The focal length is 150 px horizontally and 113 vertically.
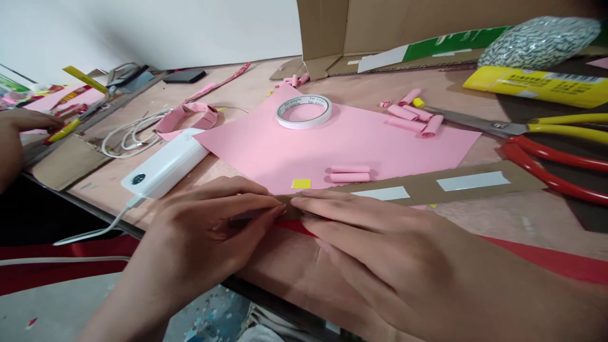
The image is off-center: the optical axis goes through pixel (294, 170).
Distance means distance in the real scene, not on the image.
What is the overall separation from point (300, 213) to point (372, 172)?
0.10m

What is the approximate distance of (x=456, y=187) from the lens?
0.451 ft

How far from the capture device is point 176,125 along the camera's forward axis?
0.33 metres

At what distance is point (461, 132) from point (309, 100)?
21.2 cm

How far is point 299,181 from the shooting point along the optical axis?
0.590ft

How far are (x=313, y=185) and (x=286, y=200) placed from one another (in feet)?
0.12

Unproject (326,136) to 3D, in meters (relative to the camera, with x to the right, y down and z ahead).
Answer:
(0.045, -0.064, 0.213)

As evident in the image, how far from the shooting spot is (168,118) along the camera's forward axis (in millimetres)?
312

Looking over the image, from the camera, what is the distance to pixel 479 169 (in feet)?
0.47

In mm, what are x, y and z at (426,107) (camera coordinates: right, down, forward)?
(176, -110, 200)

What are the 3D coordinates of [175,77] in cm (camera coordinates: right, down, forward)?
(-36.0, -37.4, 45.8)

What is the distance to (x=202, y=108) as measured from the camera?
31.7cm

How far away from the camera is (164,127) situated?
30.7 centimetres

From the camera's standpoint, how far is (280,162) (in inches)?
7.98

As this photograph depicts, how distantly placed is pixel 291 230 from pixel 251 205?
2.32 inches

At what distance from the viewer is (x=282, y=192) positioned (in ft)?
0.58

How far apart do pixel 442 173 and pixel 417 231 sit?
0.11 m

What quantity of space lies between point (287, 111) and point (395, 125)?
0.561ft
